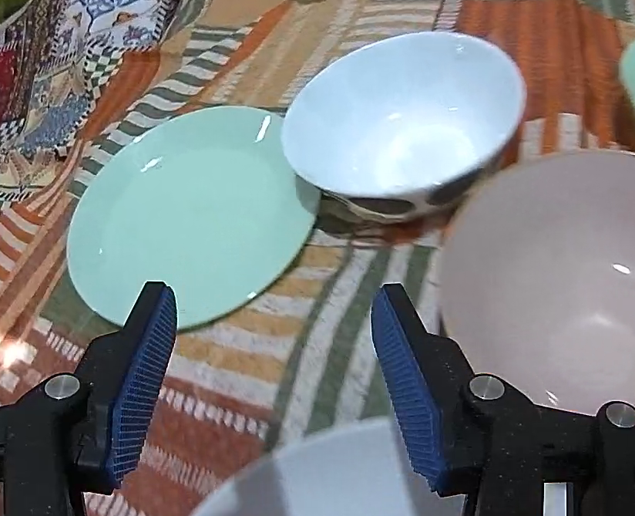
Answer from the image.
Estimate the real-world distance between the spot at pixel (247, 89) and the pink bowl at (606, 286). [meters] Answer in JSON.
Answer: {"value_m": 0.311}
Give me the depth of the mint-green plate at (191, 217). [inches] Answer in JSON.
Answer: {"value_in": 12.5}
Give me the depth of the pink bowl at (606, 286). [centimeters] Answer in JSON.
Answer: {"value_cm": 20.2}
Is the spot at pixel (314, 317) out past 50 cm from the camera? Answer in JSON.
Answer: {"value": false}
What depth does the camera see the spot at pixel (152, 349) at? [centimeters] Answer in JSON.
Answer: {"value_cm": 9.6}
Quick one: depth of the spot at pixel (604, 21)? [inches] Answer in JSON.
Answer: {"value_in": 13.0}
